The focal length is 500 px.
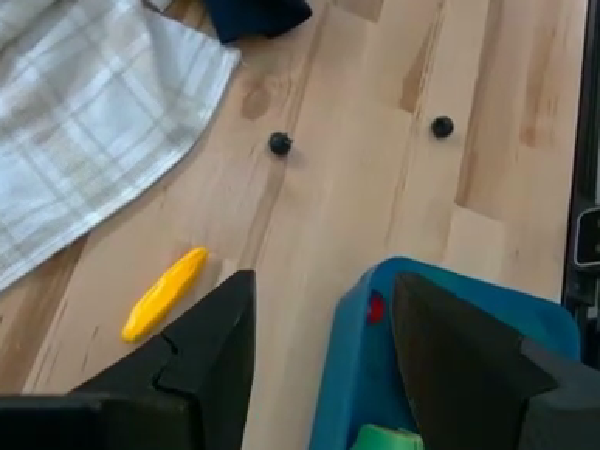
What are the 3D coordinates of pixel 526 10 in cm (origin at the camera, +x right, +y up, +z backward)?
(19.5, 18.5, -43.0)

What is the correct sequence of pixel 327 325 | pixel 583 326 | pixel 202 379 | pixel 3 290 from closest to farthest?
pixel 202 379, pixel 3 290, pixel 327 325, pixel 583 326

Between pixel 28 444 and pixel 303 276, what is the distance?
28.3 cm

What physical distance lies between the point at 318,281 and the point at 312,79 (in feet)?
0.469

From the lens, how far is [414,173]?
35.8cm

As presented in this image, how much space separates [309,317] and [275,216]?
67mm

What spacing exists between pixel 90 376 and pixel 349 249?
171 millimetres

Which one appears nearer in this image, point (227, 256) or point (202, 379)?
point (202, 379)

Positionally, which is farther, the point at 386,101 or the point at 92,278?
the point at 386,101

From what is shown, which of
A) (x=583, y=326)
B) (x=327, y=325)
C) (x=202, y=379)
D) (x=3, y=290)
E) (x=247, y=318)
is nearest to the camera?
(x=202, y=379)

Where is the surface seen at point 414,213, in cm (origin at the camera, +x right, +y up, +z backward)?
(7.9, 0.8, -35.0)

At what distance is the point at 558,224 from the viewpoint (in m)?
0.381

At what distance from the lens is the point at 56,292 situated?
0.276 m

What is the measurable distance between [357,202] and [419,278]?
238mm

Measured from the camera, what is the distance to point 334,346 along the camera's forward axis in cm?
29.3

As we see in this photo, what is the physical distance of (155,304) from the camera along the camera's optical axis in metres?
0.277

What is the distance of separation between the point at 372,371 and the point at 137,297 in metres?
0.149

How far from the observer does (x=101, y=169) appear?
0.974ft

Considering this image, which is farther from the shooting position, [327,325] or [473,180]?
[473,180]

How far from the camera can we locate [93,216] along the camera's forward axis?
288 millimetres

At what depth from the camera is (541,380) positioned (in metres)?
0.063

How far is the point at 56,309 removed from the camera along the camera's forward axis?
274mm

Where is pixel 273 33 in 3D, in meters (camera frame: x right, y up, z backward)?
(-0.018, 0.134, -0.346)
